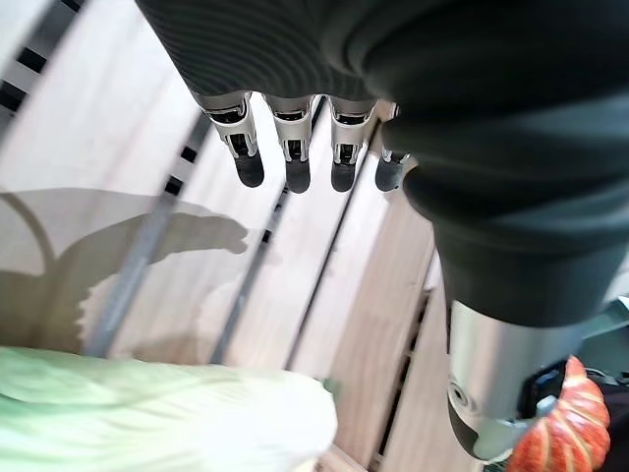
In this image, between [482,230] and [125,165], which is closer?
[482,230]

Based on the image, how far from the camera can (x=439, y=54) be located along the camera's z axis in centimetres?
4.4

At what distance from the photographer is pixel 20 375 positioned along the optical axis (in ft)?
0.36

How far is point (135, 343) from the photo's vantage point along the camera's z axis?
18.0 cm

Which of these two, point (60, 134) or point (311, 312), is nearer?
point (60, 134)

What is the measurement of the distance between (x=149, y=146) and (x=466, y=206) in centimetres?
16.7

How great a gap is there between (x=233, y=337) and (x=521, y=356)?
0.20m

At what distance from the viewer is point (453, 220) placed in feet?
0.19

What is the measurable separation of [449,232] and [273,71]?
0.182ft

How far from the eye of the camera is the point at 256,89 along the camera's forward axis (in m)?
0.09

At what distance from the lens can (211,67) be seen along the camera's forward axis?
0.07 m

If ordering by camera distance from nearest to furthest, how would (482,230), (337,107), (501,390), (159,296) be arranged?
(482,230), (501,390), (337,107), (159,296)

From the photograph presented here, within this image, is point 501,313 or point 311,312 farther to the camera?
point 311,312

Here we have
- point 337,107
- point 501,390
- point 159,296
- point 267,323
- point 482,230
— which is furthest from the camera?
point 267,323

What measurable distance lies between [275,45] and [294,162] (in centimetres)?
9.9

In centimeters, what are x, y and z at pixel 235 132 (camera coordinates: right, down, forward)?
(-3.6, -5.1, 13.0)

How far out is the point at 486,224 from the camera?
0.177 feet

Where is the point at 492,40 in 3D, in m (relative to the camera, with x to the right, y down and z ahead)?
(0.022, -0.028, 0.040)

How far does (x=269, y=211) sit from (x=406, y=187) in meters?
0.17

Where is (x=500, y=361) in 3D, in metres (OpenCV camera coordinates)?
(0.041, 0.025, 0.071)

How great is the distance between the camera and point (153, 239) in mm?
176

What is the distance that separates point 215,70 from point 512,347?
0.09 metres

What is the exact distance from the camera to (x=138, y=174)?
0.16 m
